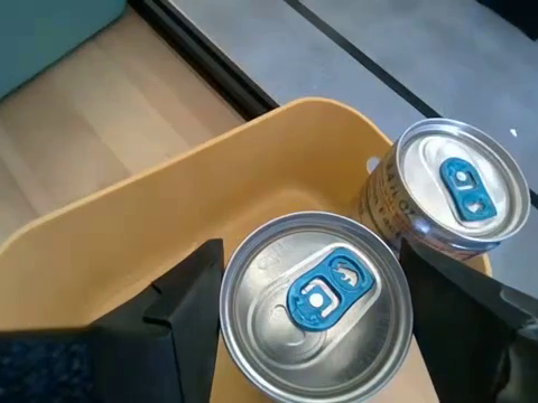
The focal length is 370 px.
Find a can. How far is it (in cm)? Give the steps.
Position in the image: (444, 199)
Edge pixels: (389, 150), (501, 241)
Span in the image = sqrt((501 - 389)^2 + (241 - 150)^2) = 144 px
True span ≈ 4.9 cm
Depth = focal length * true span / span in the image = 370 * 4.9 / 144 = 12.6 cm
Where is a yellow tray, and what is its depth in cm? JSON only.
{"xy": [281, 167], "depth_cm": 24.8}
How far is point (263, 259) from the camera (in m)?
0.10
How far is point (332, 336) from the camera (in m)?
0.10
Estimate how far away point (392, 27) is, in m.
1.91
